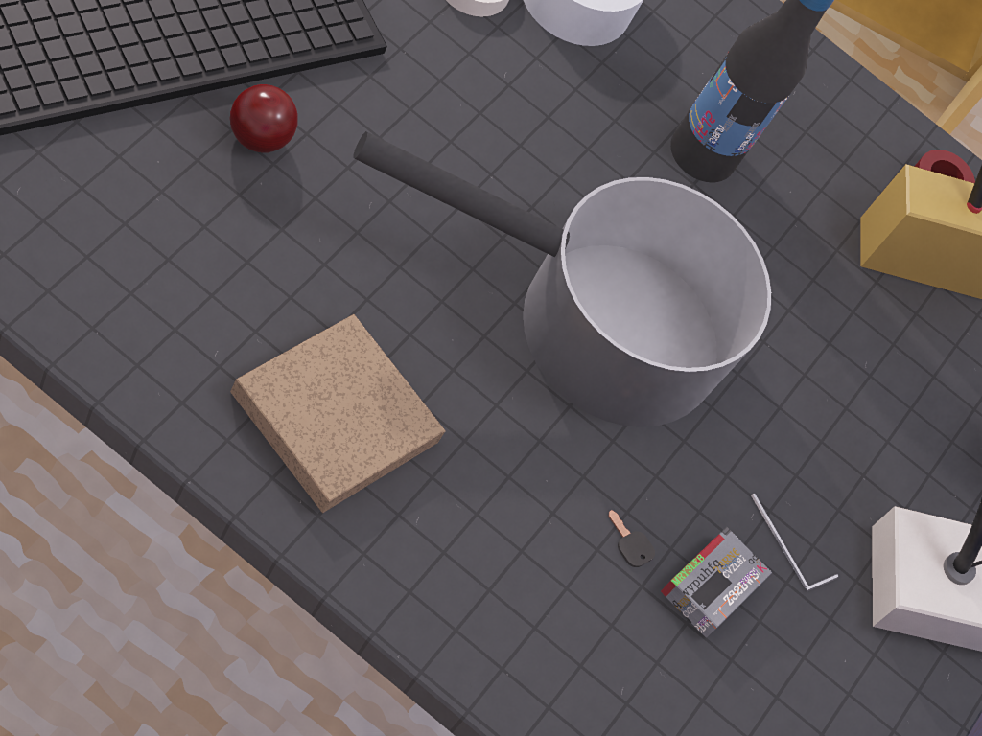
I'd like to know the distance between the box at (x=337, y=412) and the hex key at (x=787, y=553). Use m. 0.36 m
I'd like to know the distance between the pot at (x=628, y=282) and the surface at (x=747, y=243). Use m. 0.11 m
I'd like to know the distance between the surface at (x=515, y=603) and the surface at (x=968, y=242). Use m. 0.51 m
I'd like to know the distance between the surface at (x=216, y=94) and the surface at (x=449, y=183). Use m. 0.23 m
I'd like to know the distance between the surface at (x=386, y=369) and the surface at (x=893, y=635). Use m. 0.44 m
